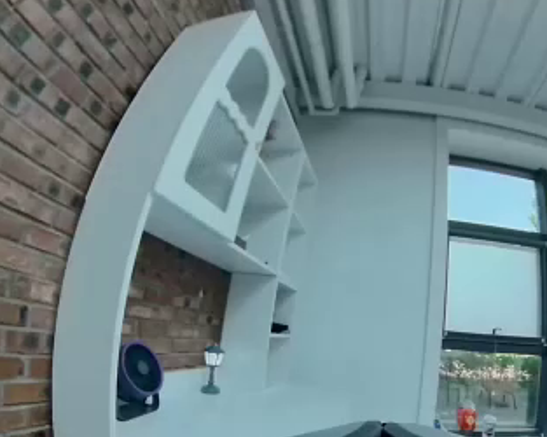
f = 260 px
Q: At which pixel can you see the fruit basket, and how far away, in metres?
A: Not in this picture.
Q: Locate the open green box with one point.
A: Not visible.
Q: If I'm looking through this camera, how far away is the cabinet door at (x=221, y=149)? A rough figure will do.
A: Approx. 0.8 meters.
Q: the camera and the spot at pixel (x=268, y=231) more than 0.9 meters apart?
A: Yes.
